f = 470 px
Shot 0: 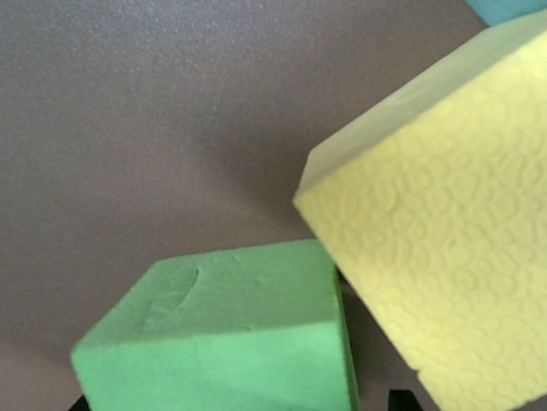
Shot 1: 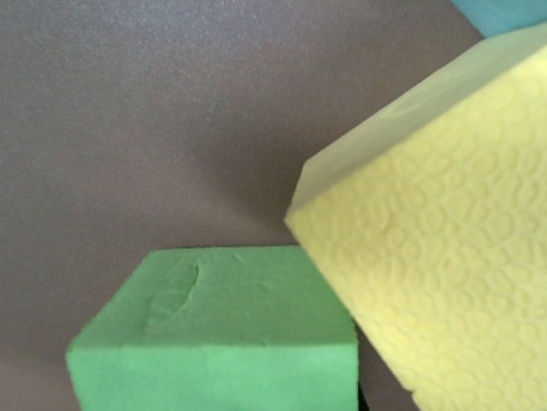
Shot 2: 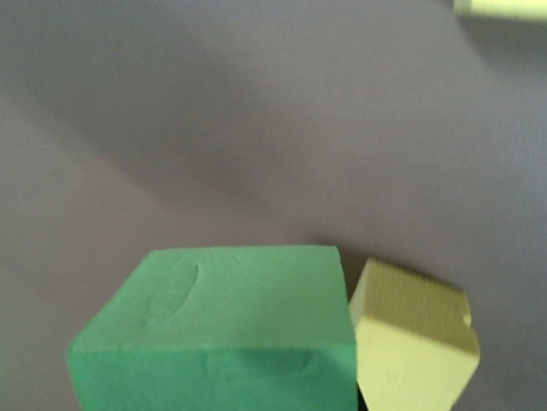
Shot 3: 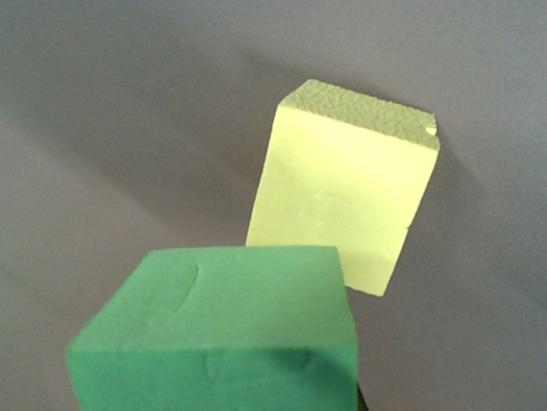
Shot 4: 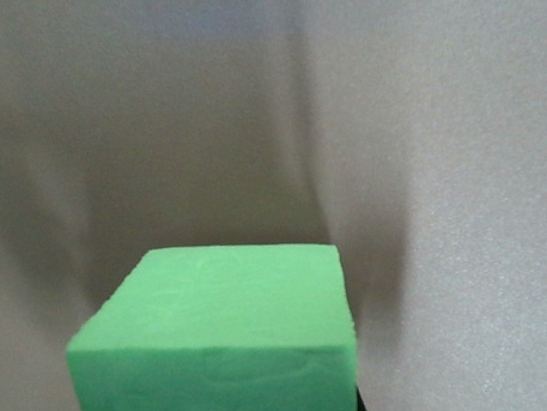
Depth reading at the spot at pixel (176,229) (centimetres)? 15.7
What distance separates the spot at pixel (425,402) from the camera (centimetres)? 15.6
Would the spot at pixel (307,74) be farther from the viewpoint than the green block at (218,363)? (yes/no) yes
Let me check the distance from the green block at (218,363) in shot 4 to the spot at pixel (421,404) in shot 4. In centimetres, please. 9.9
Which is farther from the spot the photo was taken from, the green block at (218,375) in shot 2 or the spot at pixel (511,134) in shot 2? spot at pixel (511,134) in shot 2
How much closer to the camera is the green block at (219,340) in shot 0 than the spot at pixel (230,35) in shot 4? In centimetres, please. 4.7
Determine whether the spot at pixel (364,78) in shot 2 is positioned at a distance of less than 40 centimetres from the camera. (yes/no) yes
